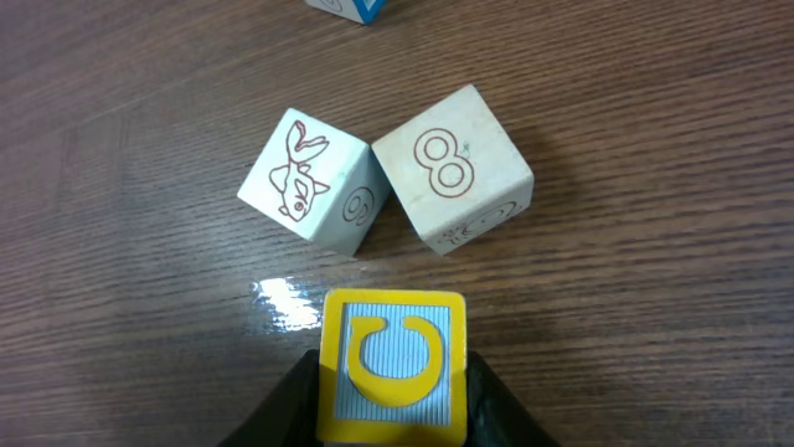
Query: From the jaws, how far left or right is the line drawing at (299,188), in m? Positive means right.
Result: -0.025
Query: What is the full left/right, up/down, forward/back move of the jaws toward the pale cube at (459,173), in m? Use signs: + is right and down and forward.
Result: [0.016, -0.042, 0.020]
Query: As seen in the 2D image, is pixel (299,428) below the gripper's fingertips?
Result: yes
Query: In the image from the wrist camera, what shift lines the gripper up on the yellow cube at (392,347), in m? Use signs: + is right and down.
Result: [0.000, -0.015]
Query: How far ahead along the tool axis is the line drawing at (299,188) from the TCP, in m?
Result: 0.030
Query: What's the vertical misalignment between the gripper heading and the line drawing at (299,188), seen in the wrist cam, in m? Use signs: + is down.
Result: -0.035
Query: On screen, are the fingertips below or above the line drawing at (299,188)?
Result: below
